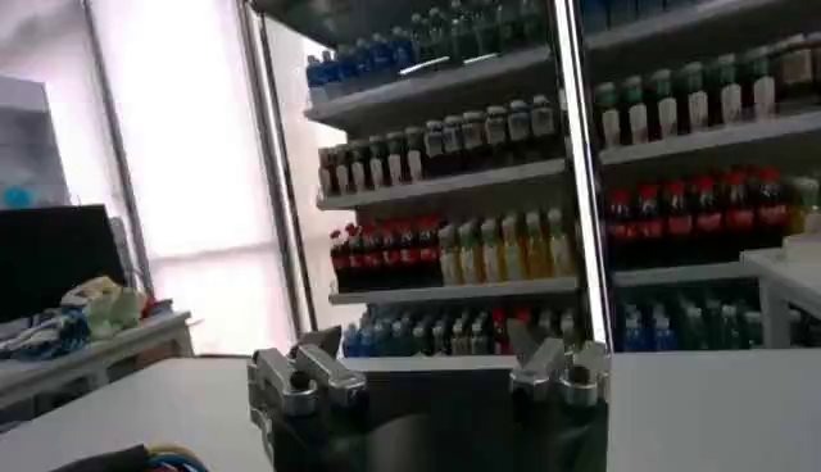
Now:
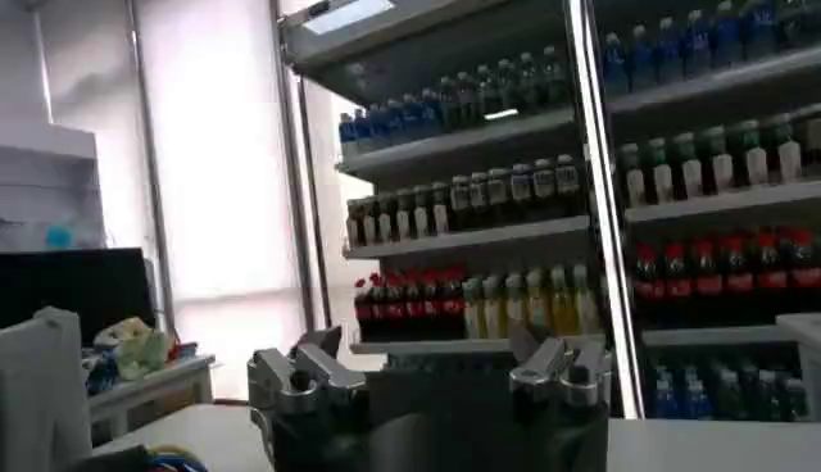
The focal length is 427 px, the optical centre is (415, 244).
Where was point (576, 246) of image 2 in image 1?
[551, 190]
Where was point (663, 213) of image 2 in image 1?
[638, 154]
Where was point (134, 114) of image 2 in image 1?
[85, 61]
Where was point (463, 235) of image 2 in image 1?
[438, 182]
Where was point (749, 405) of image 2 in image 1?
[711, 338]
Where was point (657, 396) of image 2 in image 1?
[626, 333]
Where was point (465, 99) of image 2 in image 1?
[437, 38]
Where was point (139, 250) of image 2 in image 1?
[102, 207]
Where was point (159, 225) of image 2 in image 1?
[126, 181]
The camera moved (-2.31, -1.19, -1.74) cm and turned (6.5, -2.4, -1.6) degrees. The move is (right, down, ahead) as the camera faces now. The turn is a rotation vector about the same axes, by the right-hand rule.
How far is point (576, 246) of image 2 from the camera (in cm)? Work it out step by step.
Same point in image 1: (551, 190)
Lens distortion: small
Corrected for the turn = (551, 190) rotated by (-6.5, 2.4, 1.6) degrees = (571, 242)
Parallax in x = 571 - 576 = -5 px, too small to triangulate
Depth: about 162.4 cm
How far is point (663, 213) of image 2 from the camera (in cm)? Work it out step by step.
Same point in image 1: (638, 154)
Lens distortion: small
Corrected for the turn = (638, 154) rotated by (-6.5, 2.4, 1.6) degrees = (659, 209)
Parallax in x = 659 - 663 = -4 px, too small to triangulate
Depth: about 120.7 cm
